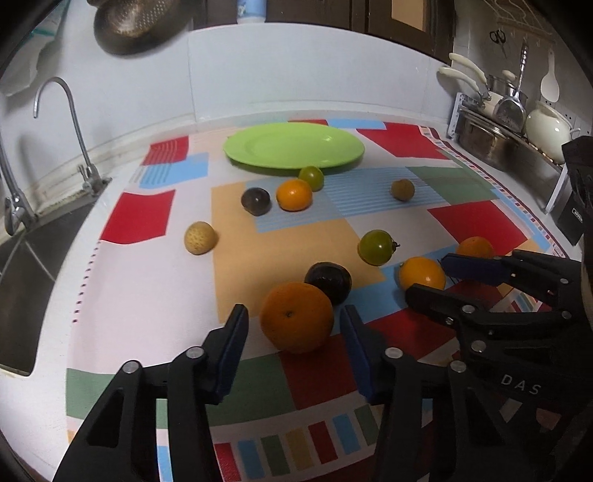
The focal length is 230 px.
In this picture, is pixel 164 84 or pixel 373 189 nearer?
pixel 373 189

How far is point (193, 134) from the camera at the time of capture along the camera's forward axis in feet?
1.24

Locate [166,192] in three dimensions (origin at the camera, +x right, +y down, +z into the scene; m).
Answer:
(-0.164, -0.076, 0.254)

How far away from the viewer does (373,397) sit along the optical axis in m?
0.06

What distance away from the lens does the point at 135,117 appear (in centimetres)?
31.8

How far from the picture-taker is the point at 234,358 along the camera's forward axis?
8.7 cm

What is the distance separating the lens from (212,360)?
7.3 cm

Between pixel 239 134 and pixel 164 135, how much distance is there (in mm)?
171

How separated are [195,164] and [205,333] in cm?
27.7

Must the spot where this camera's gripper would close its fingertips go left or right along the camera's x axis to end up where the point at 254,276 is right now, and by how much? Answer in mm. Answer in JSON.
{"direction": "left", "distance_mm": 29}

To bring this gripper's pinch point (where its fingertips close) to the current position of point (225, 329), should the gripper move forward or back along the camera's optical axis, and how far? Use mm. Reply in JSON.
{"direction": "back", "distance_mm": 38}

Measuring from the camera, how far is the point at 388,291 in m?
0.16

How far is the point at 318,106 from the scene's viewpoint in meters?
0.42

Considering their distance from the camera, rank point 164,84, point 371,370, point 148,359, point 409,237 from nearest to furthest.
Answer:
point 371,370 < point 148,359 < point 409,237 < point 164,84

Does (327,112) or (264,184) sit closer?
(264,184)

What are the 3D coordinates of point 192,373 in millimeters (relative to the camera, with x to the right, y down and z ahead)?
(-34, 41, 64)

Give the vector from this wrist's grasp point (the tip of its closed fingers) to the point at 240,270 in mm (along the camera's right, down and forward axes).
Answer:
(-40, -21, 40)

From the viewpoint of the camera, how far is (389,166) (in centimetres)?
31.2

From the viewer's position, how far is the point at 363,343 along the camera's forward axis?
0.08 m

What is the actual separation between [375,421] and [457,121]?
30.01 inches

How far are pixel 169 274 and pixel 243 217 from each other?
8.8cm

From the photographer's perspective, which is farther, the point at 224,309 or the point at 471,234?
the point at 471,234

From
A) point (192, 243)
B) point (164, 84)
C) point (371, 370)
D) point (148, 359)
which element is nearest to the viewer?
point (371, 370)

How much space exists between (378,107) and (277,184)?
0.41m

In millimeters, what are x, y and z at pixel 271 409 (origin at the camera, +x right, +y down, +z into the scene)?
(-12, 86, 102)

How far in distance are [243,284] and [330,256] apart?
72mm

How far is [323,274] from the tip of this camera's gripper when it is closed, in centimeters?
2.8
